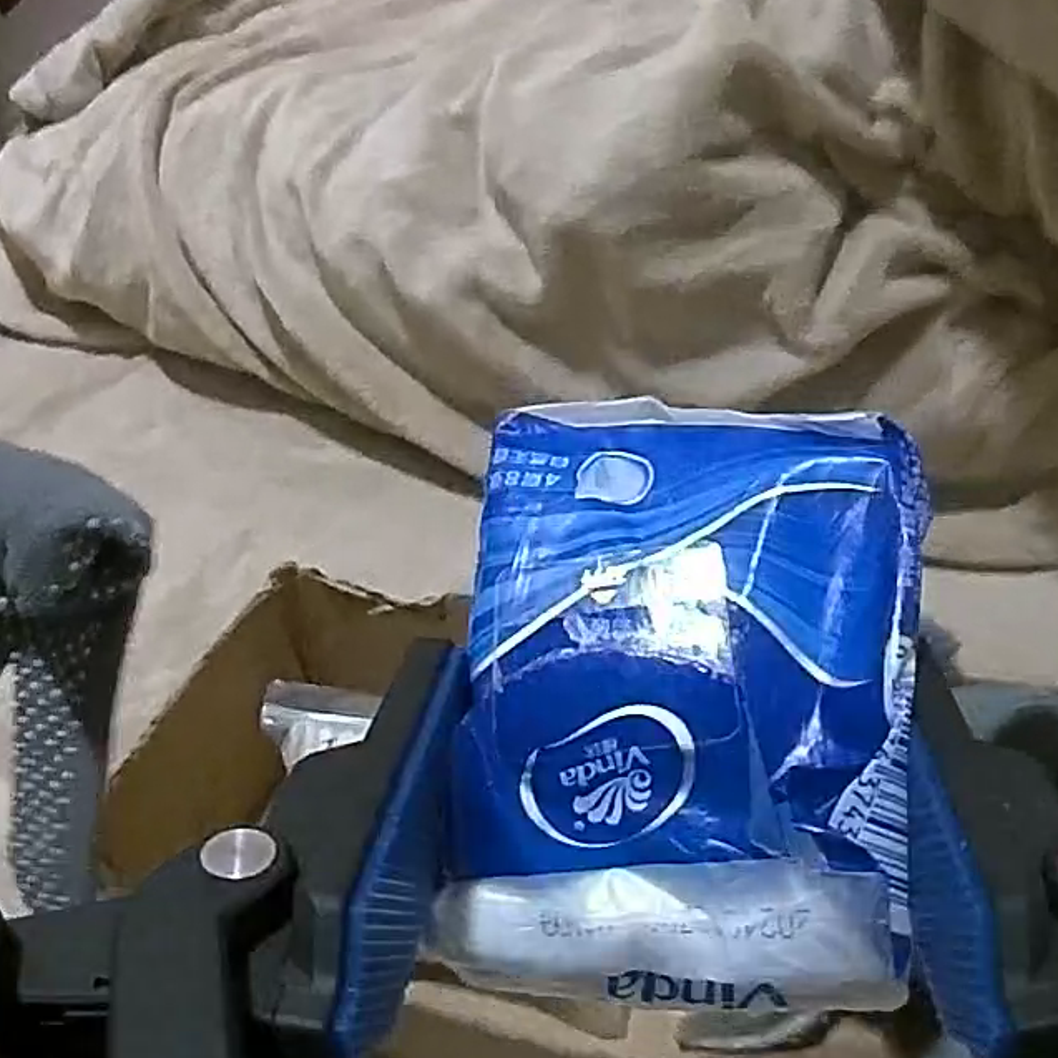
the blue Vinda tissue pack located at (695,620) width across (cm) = 5.0
